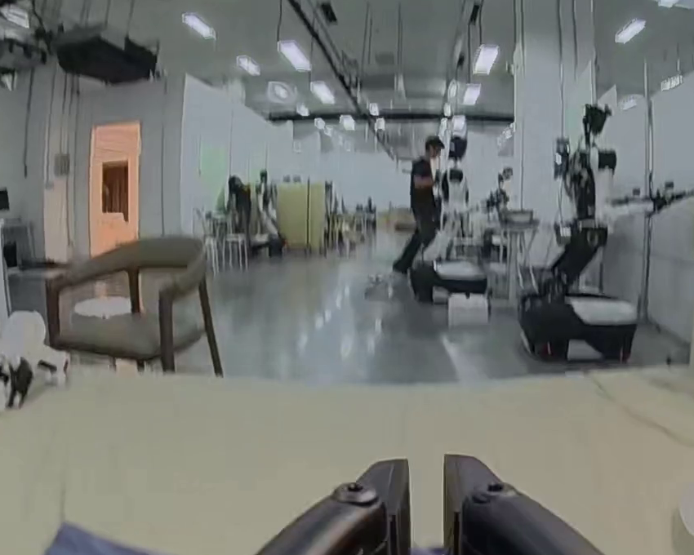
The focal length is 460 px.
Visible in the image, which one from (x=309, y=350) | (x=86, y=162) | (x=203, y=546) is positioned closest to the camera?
(x=203, y=546)

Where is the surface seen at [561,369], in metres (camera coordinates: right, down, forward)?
(1.177, 0.526, 2.359)

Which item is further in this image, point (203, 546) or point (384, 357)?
point (384, 357)

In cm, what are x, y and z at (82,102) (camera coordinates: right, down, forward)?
(-469.1, -289.2, 693.1)

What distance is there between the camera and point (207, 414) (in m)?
0.90

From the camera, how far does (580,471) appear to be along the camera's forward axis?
606 millimetres

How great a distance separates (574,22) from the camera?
512.8 centimetres

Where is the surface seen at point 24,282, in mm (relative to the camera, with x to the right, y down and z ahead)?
(-4544, 109, 5599)

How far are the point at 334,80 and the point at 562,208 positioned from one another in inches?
252.12

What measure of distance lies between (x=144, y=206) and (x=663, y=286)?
7.19 m

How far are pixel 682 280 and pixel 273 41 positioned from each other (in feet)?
24.19

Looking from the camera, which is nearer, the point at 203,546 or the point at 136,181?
the point at 203,546

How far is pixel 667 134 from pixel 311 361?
284.8 cm

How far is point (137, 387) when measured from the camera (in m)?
1.03

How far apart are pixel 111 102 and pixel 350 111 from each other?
422.2cm

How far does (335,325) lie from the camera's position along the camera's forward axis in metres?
3.66

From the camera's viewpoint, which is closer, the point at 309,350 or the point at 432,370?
the point at 432,370

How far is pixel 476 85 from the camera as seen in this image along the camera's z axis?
7.30 meters

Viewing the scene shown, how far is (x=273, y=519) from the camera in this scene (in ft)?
1.84

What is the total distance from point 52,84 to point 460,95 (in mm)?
7030

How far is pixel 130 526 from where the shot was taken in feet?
1.73

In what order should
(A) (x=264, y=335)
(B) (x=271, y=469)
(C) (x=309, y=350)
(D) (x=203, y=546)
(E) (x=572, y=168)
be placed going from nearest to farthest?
(D) (x=203, y=546) < (B) (x=271, y=469) < (E) (x=572, y=168) < (C) (x=309, y=350) < (A) (x=264, y=335)

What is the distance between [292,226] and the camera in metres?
7.74
